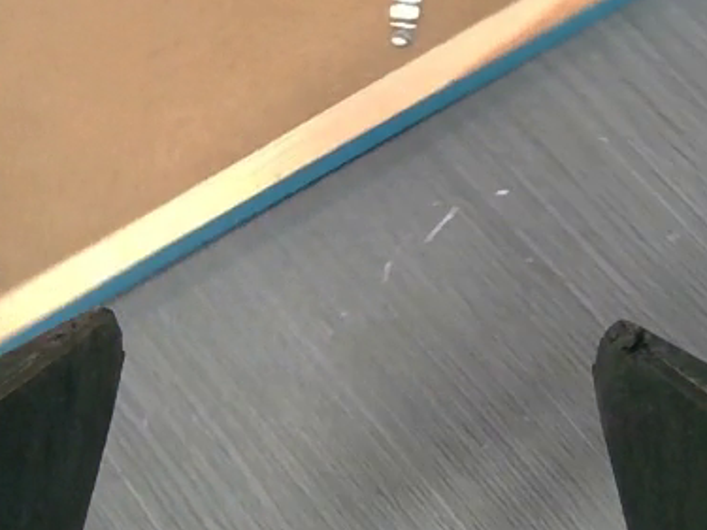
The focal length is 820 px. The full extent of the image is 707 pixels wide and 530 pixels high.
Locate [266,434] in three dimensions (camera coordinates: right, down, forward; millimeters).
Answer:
(-31, 61, 298)

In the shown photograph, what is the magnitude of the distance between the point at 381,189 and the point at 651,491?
0.196m

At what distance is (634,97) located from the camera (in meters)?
0.295

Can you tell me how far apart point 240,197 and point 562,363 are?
13.0cm

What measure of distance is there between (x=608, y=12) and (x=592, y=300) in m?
0.108

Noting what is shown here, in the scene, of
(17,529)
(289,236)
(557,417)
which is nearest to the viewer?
(17,529)

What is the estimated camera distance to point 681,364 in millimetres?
117

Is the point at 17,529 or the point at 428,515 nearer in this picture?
the point at 17,529

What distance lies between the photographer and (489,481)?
0.286 m

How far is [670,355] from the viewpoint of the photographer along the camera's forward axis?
0.122 meters

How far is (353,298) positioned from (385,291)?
0.040 ft

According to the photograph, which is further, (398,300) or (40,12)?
(40,12)

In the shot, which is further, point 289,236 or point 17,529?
point 289,236

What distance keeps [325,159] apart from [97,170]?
3.42 inches

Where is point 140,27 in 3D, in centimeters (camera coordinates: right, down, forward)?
(-8.2, -9.2, 31.3)

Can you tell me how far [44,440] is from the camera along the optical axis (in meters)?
0.121

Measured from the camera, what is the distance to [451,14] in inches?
11.83

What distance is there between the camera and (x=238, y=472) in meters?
0.298

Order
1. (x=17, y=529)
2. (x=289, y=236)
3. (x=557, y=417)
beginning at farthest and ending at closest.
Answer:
(x=289, y=236) → (x=557, y=417) → (x=17, y=529)

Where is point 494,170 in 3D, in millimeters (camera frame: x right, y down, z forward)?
(52, -35, 299)

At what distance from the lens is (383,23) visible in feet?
0.993

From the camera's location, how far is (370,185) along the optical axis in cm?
30.4

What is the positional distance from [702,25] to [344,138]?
0.454 ft
